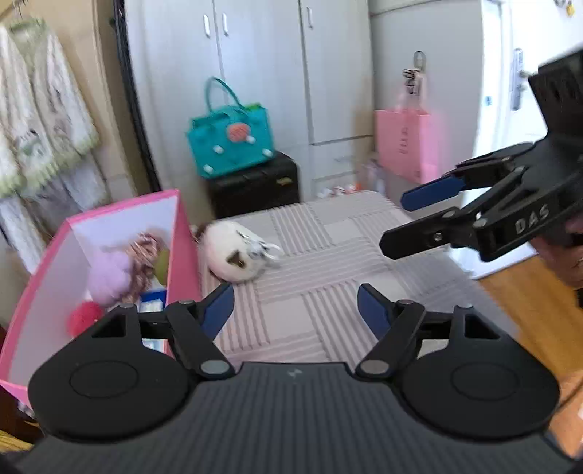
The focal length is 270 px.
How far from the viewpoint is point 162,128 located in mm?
917

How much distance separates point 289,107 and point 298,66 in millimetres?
178

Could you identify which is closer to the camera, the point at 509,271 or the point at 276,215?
the point at 276,215

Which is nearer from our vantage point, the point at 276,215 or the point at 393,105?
the point at 276,215

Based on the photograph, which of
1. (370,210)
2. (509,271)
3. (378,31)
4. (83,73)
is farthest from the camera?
(509,271)

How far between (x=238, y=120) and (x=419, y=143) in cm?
61.7

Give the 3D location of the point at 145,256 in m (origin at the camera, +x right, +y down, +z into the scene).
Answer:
(-0.191, 0.040, 0.315)

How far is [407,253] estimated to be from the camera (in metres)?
0.145

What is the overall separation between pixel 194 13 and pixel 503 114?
43.62 inches

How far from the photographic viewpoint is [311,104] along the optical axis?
1072 mm

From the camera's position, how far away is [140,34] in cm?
69.0

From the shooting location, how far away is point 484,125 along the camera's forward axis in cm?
62.4

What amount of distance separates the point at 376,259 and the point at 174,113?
3.015ft

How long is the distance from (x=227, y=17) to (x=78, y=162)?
30.88 inches

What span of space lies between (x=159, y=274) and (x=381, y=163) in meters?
1.011

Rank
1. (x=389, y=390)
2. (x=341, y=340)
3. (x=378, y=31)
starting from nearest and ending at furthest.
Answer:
(x=389, y=390)
(x=341, y=340)
(x=378, y=31)

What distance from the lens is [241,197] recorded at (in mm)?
948

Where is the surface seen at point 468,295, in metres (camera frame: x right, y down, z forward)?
(0.221, 0.088, 0.283)

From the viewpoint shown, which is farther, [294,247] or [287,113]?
[287,113]

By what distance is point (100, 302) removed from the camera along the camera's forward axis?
0.919ft

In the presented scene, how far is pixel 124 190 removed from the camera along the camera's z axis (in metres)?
1.079

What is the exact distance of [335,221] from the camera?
0.441m

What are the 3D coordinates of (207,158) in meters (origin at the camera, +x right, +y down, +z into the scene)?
(-0.291, -0.230, 0.879)
